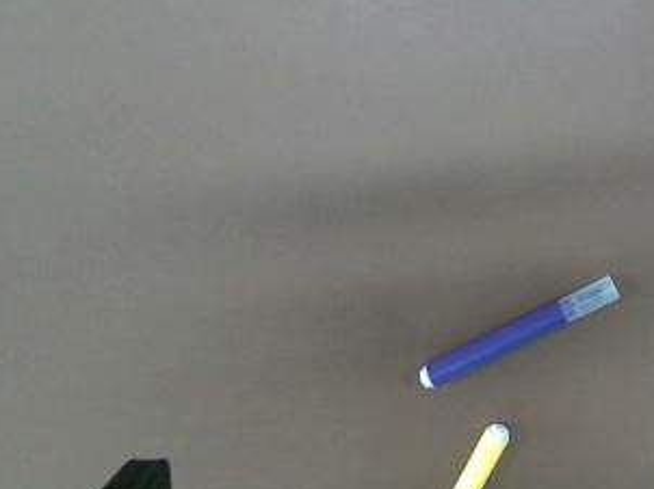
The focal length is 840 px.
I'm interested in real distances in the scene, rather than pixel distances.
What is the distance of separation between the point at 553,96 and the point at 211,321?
252 millimetres

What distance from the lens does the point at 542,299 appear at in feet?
1.660

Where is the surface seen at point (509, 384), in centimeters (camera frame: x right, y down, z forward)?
(11.4, 8.7, 52.3)

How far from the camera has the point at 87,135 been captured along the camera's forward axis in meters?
0.530

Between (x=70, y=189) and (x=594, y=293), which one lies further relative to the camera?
(x=70, y=189)

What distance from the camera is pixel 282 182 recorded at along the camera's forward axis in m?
0.516

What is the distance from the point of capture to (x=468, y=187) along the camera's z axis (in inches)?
19.55

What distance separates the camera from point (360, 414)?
0.545m

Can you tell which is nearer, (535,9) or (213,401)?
(535,9)

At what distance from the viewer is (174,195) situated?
0.530 metres

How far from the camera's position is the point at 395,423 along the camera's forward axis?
543 mm

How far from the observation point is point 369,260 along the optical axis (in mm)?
519

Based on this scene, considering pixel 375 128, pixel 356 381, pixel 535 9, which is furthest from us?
pixel 356 381

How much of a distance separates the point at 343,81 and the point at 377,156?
0.049 metres

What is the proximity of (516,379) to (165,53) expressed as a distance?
0.290m

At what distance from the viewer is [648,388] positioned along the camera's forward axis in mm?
508

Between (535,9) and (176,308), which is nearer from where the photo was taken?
(535,9)

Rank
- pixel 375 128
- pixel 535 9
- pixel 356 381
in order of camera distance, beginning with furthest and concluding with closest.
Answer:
pixel 356 381 > pixel 375 128 > pixel 535 9

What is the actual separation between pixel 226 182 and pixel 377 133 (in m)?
0.097

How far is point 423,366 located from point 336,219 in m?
0.107

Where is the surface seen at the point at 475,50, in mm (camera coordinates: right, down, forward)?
(86, -113, 475)

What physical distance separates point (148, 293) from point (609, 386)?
0.958 ft

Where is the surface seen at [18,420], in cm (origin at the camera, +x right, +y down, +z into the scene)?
(-19.3, 11.0, 58.7)
